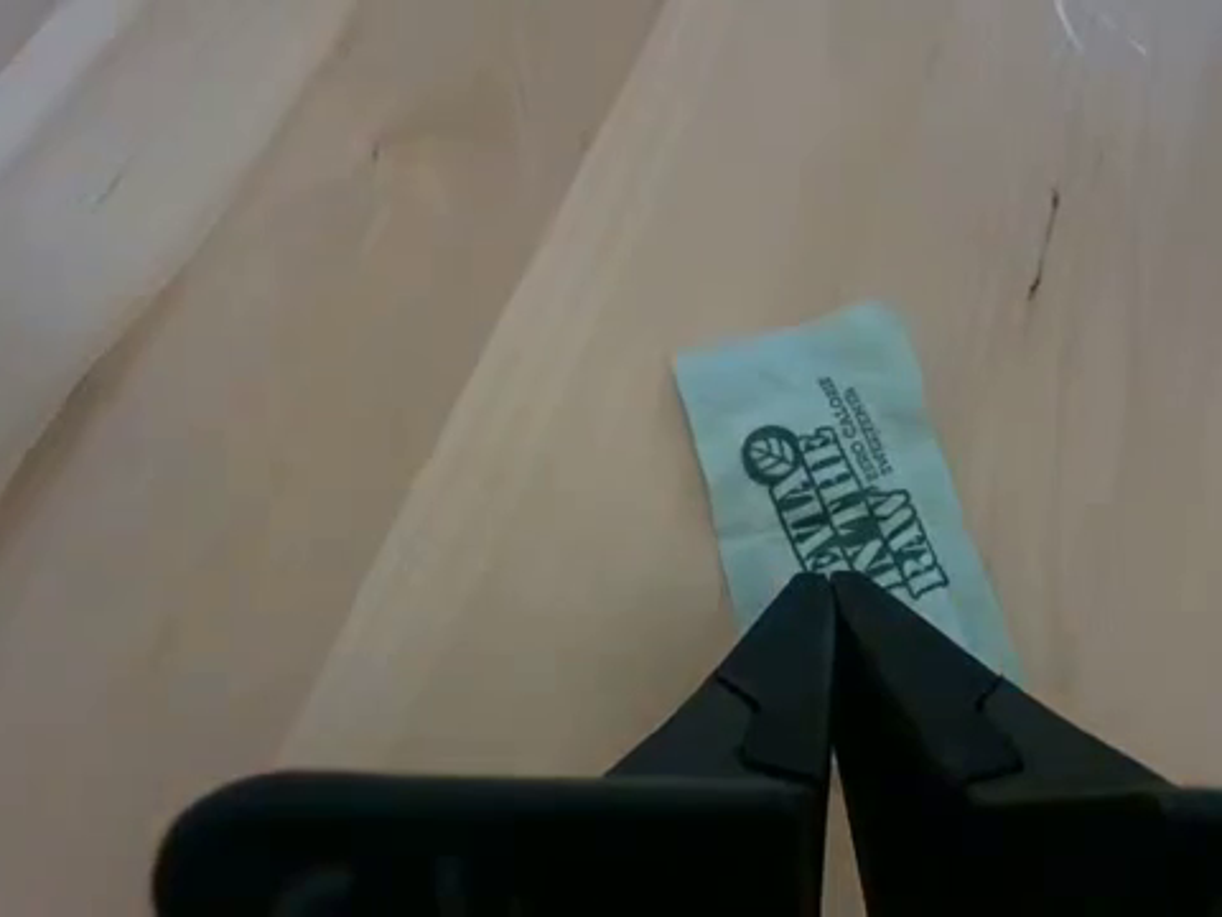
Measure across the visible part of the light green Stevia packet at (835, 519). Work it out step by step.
True span: about 3.5 cm
Endpoints: (721, 550), (954, 488)
Span in pixels = sqrt((954 - 721)^2 + (550 - 488)^2) = 241 px
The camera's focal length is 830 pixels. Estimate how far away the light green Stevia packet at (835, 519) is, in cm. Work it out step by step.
Distance = focal length * true span / span in pixels = 830 * 3.5 / 241 = 12.1 cm
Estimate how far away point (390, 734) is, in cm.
10.5
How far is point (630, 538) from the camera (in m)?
0.115
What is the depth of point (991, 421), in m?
0.123
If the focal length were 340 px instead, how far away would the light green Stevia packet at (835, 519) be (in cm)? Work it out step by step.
Distance = focal length * true span / span in pixels = 340 * 3.5 / 241 = 4.9 cm
